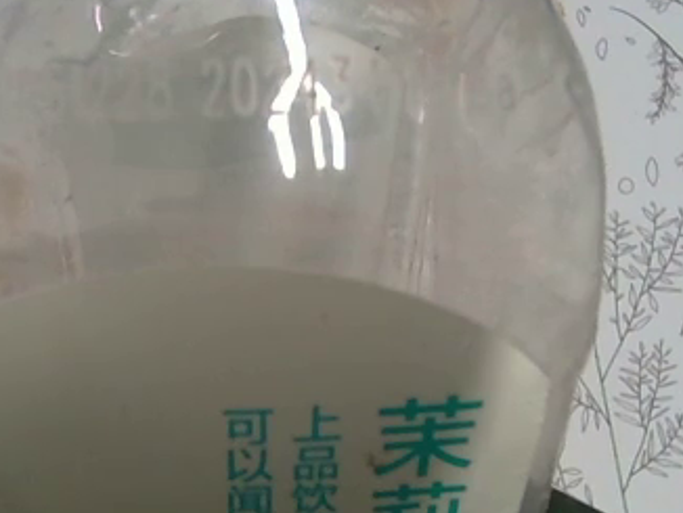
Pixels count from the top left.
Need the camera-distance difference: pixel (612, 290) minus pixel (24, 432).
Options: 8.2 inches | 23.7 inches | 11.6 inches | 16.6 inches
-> 11.6 inches
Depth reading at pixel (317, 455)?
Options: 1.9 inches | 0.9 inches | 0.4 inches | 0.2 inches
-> 1.9 inches
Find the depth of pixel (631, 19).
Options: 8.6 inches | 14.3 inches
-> 14.3 inches
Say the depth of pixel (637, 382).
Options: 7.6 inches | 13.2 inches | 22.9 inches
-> 13.2 inches
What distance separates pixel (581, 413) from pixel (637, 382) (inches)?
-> 1.0 inches
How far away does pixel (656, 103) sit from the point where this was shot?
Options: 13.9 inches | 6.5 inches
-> 13.9 inches
